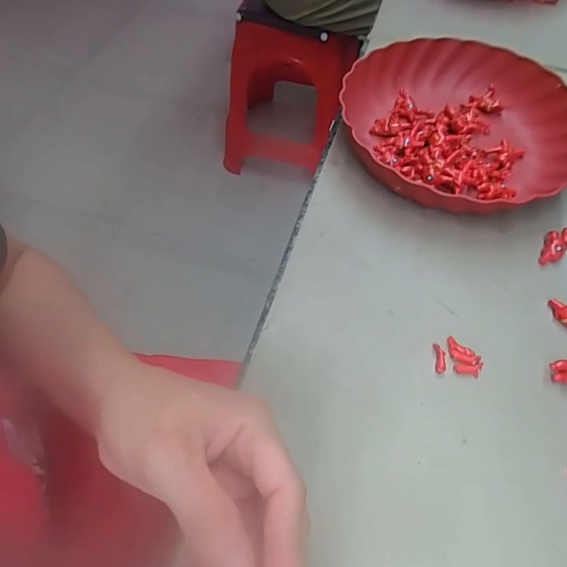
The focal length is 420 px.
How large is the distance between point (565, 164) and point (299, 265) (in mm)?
275

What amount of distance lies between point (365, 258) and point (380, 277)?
22mm

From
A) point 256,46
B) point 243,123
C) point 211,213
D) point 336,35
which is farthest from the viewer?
point 211,213

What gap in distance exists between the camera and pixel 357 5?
852mm

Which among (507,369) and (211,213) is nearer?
(507,369)

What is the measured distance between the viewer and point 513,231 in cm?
40.0

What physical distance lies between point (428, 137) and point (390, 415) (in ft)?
0.925

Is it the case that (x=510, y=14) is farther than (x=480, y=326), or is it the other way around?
(x=510, y=14)

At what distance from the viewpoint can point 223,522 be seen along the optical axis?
166 mm

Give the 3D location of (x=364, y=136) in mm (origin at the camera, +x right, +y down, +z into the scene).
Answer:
(89, -164, 459)

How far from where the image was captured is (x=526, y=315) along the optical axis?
36.2cm

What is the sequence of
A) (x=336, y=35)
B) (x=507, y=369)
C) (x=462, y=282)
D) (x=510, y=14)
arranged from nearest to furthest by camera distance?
(x=507, y=369), (x=462, y=282), (x=510, y=14), (x=336, y=35)

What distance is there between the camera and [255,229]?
4.669 feet

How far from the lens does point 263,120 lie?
5.162 ft

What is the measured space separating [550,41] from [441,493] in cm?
75.2

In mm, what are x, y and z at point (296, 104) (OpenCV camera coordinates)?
(47, -646, 1483)

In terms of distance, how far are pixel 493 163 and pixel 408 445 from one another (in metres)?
0.292

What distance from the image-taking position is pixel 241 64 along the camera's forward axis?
1113 mm

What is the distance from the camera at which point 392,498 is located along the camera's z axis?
29.1cm

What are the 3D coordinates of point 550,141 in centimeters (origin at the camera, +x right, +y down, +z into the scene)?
(27.8, -14.9, 43.8)

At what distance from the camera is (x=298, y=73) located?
139.9cm

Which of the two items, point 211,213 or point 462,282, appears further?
point 211,213

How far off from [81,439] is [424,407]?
236 mm
